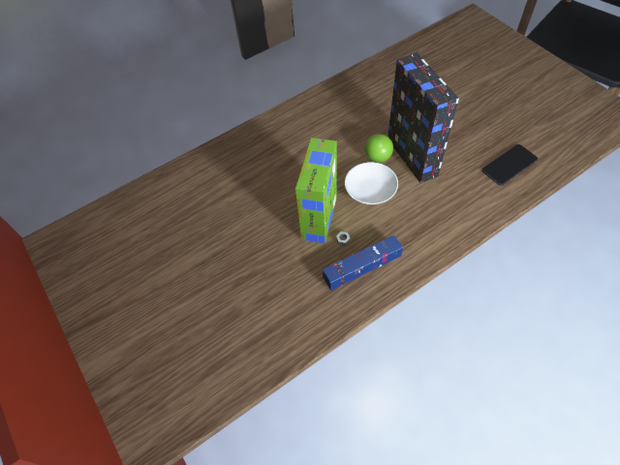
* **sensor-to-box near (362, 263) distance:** 123 cm
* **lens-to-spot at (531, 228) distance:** 216 cm
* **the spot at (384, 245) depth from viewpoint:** 125 cm
